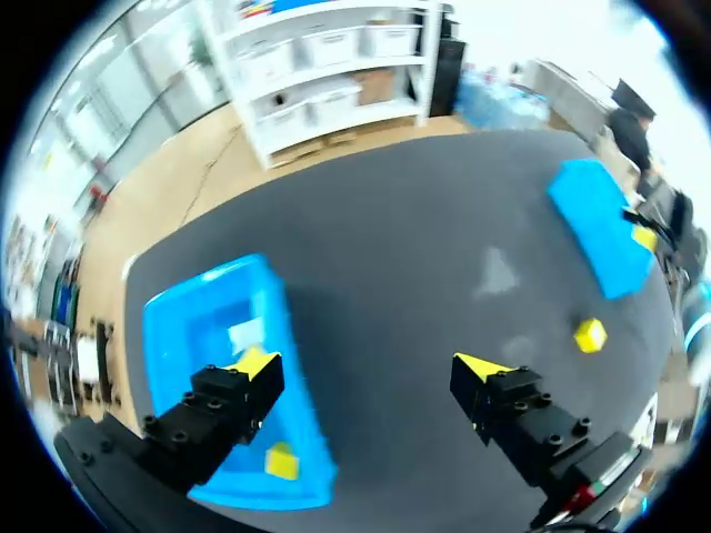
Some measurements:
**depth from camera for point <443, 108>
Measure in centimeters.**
Approx. 137.0 centimeters.

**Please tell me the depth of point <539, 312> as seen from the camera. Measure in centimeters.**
Approx. 23.0 centimeters.

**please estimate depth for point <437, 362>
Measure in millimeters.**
Approx. 219 millimeters.

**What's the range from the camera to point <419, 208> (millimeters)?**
Approx. 287 millimeters.

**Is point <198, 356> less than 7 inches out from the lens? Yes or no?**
No.

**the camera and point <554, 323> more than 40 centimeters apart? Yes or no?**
No.

